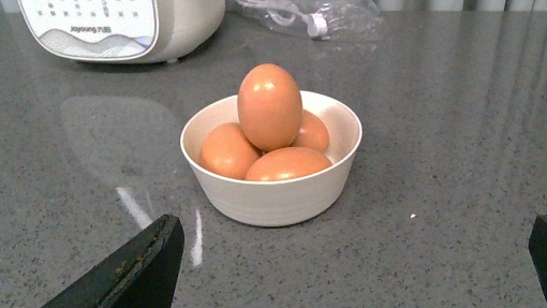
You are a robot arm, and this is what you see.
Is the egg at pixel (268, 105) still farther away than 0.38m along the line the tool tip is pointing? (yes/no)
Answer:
No
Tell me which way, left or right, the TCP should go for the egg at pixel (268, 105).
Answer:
left
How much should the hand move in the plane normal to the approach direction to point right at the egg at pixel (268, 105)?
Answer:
Left: 0.036m and down: 0.047m
